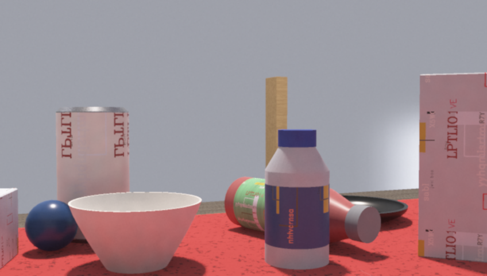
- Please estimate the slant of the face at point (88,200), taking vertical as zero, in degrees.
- ~19°
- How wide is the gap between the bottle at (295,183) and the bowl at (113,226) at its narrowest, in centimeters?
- ~4.9 centimeters
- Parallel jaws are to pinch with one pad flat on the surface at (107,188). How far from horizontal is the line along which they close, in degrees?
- ~0°
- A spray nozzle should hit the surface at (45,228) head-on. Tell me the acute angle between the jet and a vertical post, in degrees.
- ~87°
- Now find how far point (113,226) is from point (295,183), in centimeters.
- ~13.4 centimeters
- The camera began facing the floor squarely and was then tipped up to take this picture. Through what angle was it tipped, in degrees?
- ~88°
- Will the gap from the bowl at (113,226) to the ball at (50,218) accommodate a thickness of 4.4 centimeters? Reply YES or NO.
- NO
